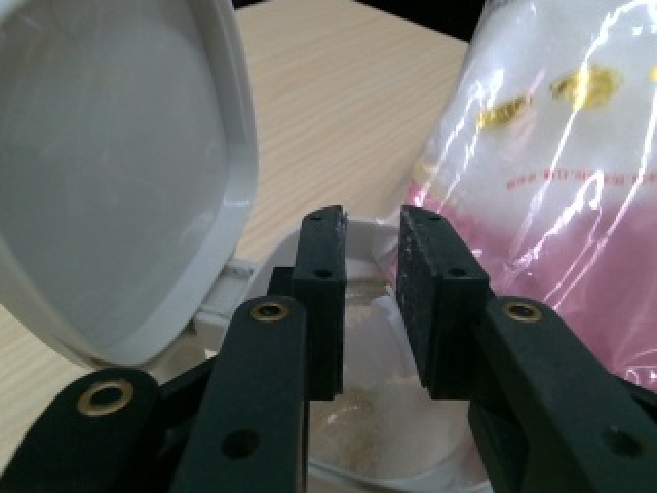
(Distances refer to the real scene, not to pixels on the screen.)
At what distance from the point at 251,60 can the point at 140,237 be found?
38.1 centimetres

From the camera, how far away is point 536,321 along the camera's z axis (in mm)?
73

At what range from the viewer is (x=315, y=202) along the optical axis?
0.298m

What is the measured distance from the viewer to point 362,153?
13.29 inches

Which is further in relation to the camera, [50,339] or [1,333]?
[1,333]

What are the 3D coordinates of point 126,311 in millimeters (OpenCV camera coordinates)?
(-39, 13, 88)

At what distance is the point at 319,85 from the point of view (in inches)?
16.01

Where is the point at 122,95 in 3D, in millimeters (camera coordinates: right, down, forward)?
(-41, -30, 90)

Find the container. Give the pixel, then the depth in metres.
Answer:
(360,452), 0.187 metres

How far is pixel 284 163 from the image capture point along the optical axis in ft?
1.071

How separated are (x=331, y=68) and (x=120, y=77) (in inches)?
14.63

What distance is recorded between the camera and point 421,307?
8.6 centimetres

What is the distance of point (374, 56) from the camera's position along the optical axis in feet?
1.481

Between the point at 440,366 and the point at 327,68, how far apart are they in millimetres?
401

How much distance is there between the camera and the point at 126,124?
0.304ft

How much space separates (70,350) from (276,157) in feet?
0.891

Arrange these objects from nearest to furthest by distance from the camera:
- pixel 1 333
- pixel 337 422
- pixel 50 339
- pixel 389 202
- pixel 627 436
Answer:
pixel 627 436 < pixel 50 339 < pixel 337 422 < pixel 1 333 < pixel 389 202

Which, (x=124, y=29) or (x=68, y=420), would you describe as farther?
(x=124, y=29)
